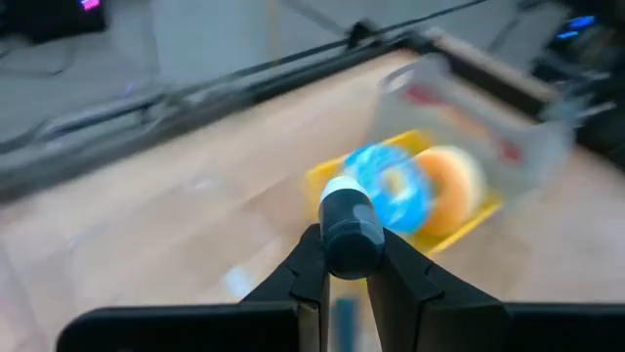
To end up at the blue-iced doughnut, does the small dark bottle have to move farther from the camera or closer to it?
Farther.
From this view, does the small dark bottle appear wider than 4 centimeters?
No.
